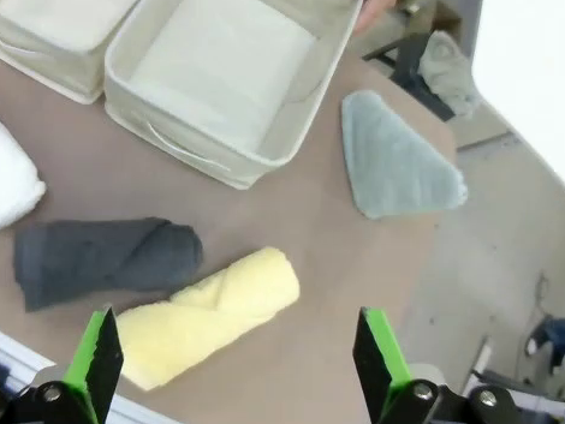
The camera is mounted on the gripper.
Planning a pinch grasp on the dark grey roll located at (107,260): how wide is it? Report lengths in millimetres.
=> 76
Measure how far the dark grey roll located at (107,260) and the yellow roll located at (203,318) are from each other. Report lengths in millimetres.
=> 120
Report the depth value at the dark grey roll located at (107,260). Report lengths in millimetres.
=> 444
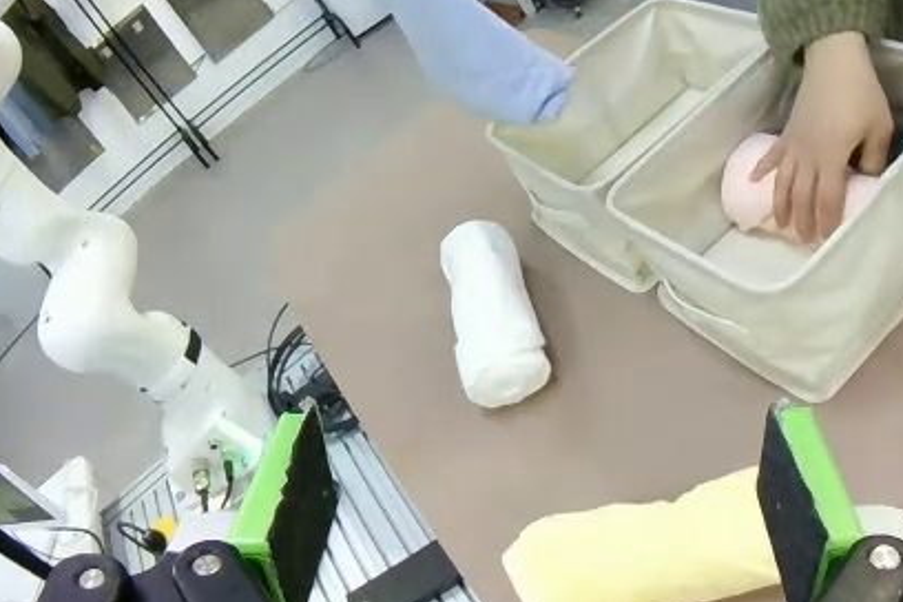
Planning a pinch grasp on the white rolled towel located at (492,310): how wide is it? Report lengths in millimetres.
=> 78
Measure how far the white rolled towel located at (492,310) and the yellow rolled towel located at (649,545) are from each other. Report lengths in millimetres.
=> 308
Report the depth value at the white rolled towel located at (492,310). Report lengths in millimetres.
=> 763
